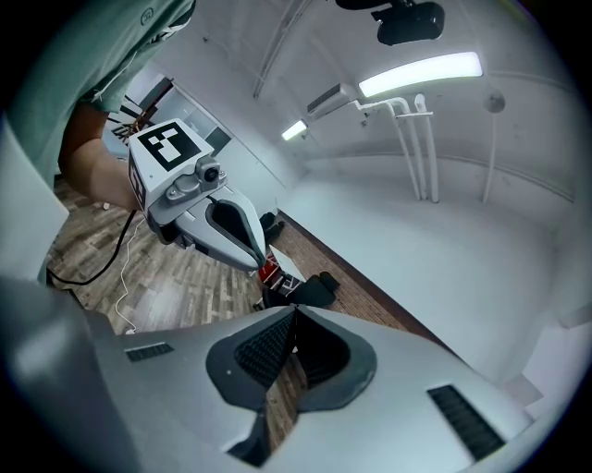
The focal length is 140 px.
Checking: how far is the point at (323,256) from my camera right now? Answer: 226 cm
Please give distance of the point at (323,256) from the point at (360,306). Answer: 99 cm
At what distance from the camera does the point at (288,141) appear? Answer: 360 cm
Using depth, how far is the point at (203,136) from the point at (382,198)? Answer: 445 cm
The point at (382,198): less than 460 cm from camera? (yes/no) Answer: yes
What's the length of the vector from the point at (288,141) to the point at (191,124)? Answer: 276 cm
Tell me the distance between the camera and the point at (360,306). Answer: 146 cm
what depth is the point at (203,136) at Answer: 285 cm
